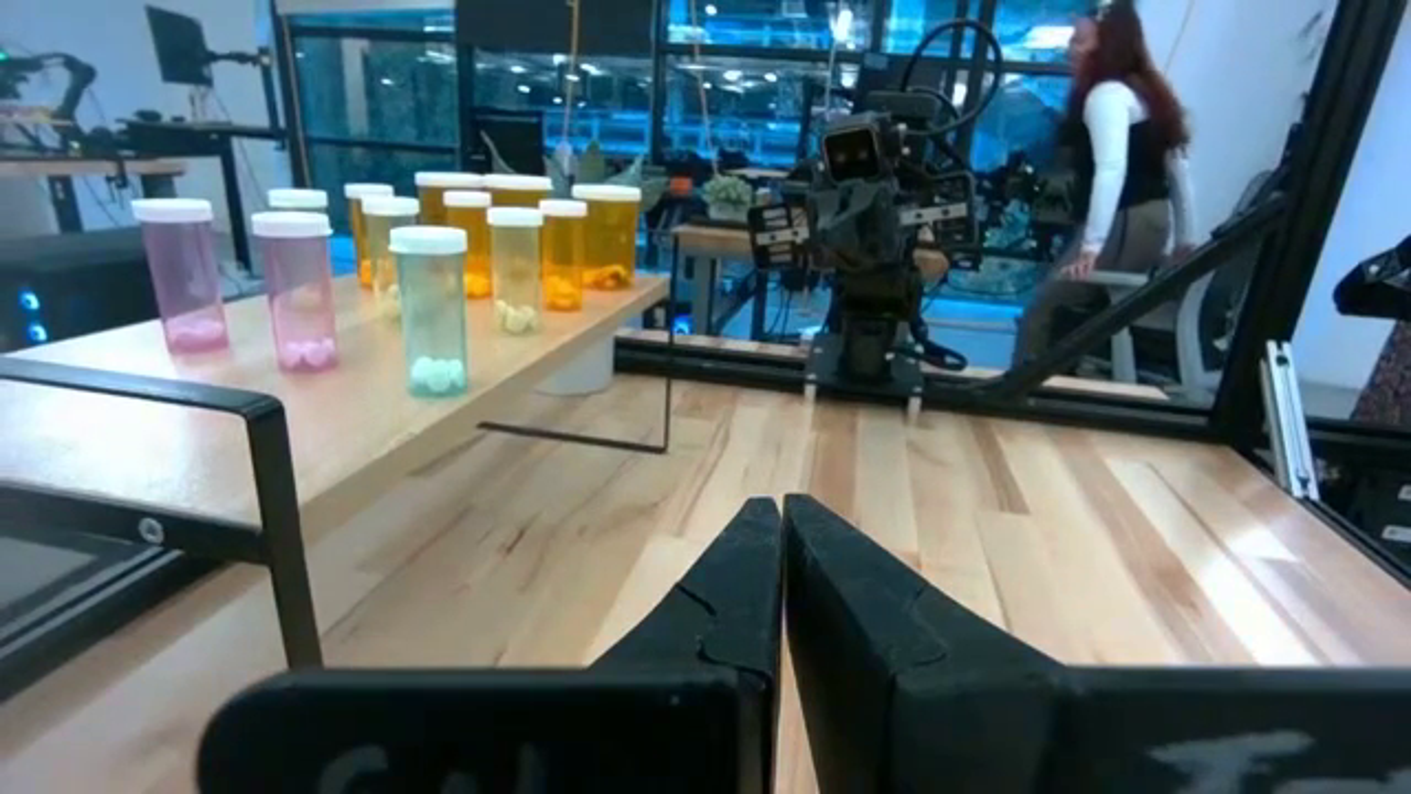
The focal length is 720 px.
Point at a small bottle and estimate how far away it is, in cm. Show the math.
Location: (292, 232)
Endpoints: (290, 213), (299, 372)
Span in the image = sqrt((299 - 290)^2 + (372 - 213)^2) = 159 px
Actual span ≈ 6.3 cm
Distance from the camera = focal length * actual span / span in the image = 720 * 6.3 / 159 = 28.5 cm
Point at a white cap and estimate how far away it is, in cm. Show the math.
Location: (433, 241)
Endpoints: (391, 240), (466, 240)
Span in the image = 466 - 391 = 75 px
Actual span ≈ 2.6 cm
Distance from the camera = focal length * actual span / span in the image = 720 * 2.6 / 75 = 25.0 cm
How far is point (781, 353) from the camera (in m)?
0.865
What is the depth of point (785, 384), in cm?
76.8
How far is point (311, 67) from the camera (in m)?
3.940
